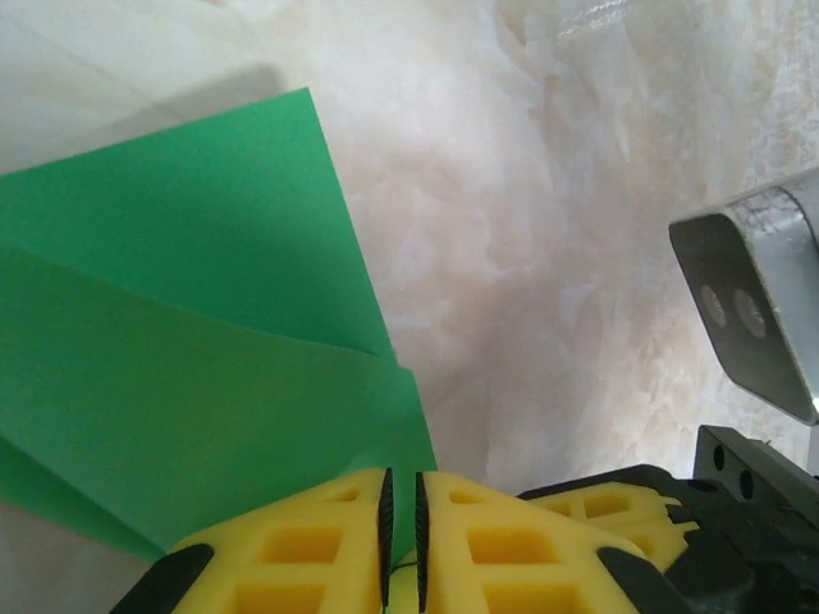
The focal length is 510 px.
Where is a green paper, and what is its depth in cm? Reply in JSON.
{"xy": [183, 418], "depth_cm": 7.2}
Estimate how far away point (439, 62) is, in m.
0.115
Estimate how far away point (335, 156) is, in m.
0.098
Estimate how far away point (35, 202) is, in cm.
6.3
